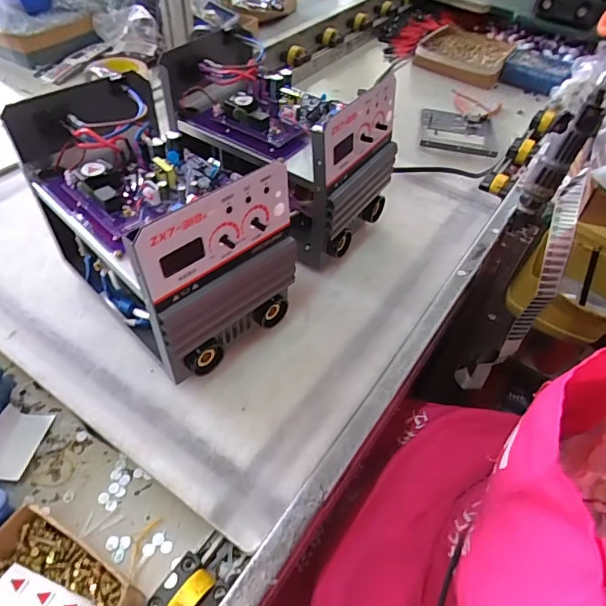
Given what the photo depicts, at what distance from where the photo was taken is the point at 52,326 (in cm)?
50.6

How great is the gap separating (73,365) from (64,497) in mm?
130

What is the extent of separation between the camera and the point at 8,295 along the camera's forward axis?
52.7cm

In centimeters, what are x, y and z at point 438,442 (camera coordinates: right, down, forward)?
(16.8, 17.2, 57.8)

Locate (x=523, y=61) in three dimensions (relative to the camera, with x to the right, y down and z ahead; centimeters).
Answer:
(54.9, -60.1, 116.5)

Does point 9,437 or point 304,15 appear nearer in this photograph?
point 9,437

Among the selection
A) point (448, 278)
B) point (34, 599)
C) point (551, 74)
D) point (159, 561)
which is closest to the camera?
point (34, 599)

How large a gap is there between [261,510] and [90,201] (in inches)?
11.98

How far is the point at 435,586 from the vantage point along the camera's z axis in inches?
16.10

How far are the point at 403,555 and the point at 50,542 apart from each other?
356 mm

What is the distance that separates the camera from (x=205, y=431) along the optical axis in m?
0.434

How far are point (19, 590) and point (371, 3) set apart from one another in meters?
1.474

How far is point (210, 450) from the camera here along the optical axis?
0.423 m

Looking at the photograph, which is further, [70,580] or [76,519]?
[76,519]

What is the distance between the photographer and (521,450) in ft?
0.958

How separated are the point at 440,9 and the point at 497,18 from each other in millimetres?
171

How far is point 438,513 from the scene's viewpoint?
53.9cm

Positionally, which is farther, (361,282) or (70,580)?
(361,282)

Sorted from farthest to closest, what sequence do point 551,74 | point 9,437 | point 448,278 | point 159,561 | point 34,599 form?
point 551,74 → point 448,278 → point 9,437 → point 159,561 → point 34,599

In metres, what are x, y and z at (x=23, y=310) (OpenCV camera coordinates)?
(-0.308, 0.008, 0.516)

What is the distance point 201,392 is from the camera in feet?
1.512

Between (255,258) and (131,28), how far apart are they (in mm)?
678

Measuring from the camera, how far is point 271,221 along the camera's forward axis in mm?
418
